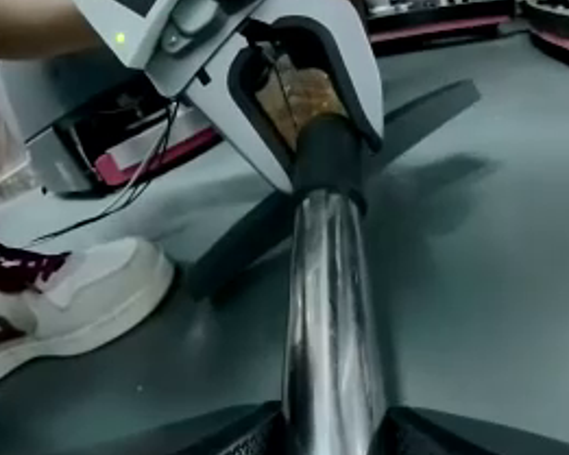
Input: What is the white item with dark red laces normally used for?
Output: Wearing on a foot
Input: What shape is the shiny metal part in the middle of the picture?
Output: It is a long, straight, round tube.
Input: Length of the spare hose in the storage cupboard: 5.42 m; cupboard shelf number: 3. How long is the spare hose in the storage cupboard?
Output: 5.42 m
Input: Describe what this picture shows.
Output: A shiny metal tube joined to a white and black piece runs down the middle of the view over a grey-green floor, with a white shoe on the left and dark equipment with pinkish-red trim in the background.
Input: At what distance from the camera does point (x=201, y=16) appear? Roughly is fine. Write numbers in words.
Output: sixteen centimetres
